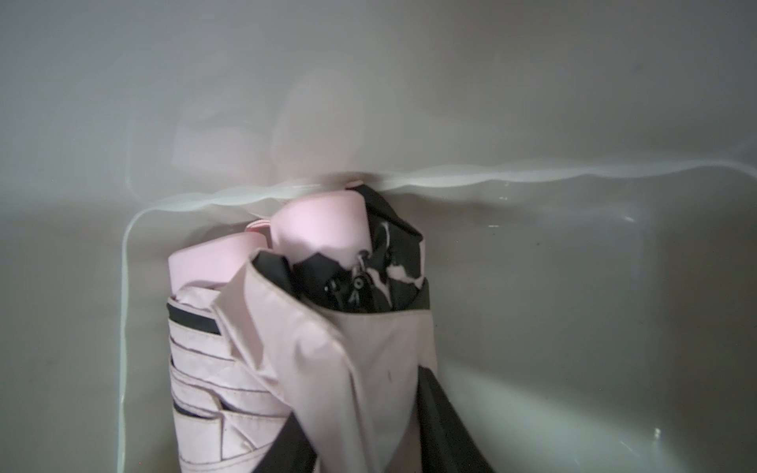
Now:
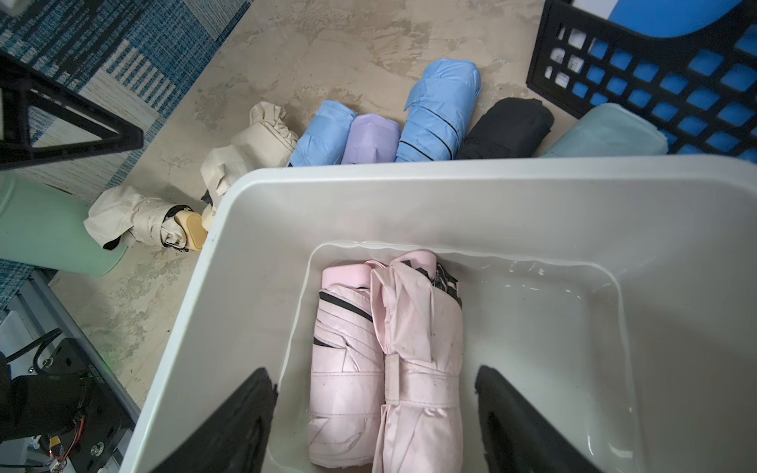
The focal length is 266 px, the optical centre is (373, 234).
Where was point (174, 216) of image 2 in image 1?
out of view
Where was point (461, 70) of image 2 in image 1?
out of view
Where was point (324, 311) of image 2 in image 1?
[175, 342]
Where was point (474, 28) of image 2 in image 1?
out of view
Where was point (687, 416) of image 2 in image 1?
out of view
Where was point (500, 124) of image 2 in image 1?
out of view
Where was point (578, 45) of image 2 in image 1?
out of view
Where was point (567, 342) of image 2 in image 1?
[625, 308]
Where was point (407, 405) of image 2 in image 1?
out of view
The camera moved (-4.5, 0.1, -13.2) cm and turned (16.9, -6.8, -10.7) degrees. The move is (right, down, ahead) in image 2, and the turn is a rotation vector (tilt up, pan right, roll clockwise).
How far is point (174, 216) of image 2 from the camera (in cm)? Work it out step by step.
Same point in image 1: out of view, so can't triangulate
Estimated depth ≈ 36.0 cm
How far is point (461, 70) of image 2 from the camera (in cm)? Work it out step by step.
Same point in image 1: out of view, so can't triangulate
Estimated depth ≈ 30.8 cm
